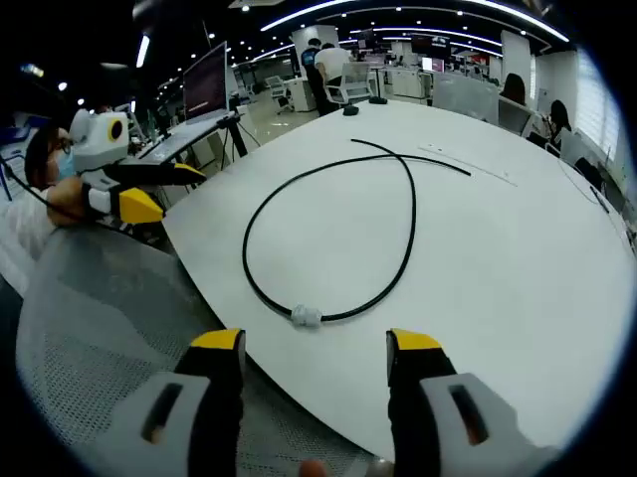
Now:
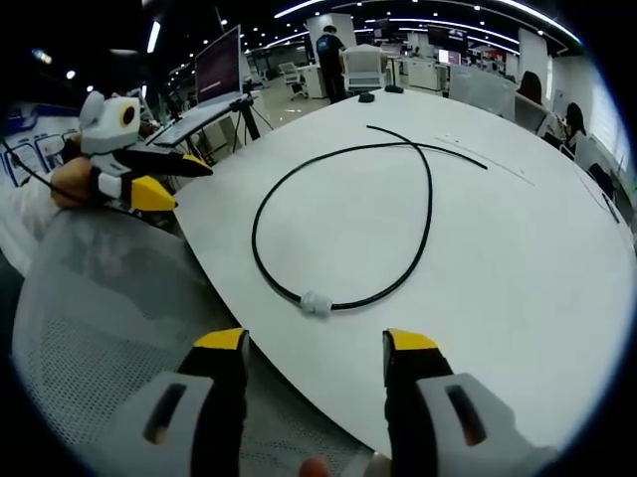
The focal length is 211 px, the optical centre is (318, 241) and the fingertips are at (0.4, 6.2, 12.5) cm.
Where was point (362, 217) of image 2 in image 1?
[348, 230]
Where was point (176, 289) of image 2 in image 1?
[169, 307]
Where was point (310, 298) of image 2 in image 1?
[300, 311]
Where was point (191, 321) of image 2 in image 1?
[184, 338]
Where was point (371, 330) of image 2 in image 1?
[362, 339]
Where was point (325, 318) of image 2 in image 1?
[316, 330]
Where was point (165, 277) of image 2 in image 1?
[158, 294]
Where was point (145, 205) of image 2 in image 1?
[134, 217]
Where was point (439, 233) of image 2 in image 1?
[424, 241]
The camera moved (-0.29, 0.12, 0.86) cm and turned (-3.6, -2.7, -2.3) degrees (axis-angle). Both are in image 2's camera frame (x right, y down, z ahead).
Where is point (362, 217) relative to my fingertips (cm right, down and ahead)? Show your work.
Match in image 1: (348, 230)
Lens distortion: small
Without the rotation = (348, 230) rotated by (3.6, 2.7, 2.3) degrees = (359, 218)
Parallax in x = 359 - 362 = -3 px, too small to triangulate
Depth ≈ 29.6 cm
Right of the camera ≈ 6.4 cm
Down from the camera ≈ -3.4 cm
Offset = (right, down, depth) - fingertips = (6.4, -3.4, 29.6) - (0.4, 6.2, 12.5) = (6.0, -9.6, 17.1) cm
Would closing now pinch that exact spot? no
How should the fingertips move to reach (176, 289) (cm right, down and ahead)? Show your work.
Match in image 1: (169, 307)
Lens distortion: too large to triangulate
Depth ≈ 23.5 cm
Right of the camera ≈ -19.4 cm
Down from the camera ≈ 6.7 cm
Offset = (right, down, depth) - fingertips = (-19.4, 6.7, 23.5) - (0.4, 6.2, 12.5) = (-19.8, 0.5, 11.0) cm
Would closing now pinch that exact spot? no
